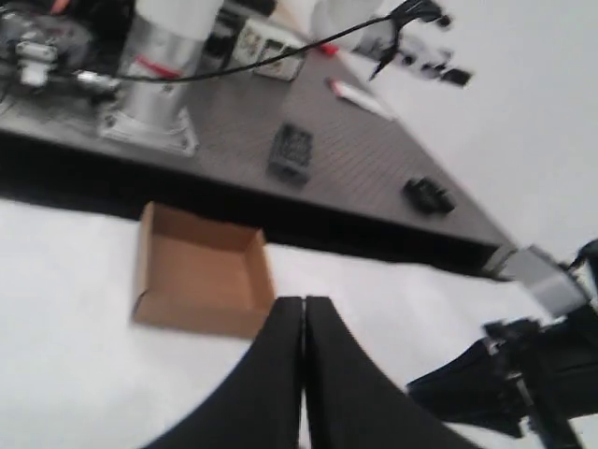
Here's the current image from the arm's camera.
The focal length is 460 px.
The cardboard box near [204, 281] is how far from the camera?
56.7 centimeters
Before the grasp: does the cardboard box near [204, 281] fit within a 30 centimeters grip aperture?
Yes
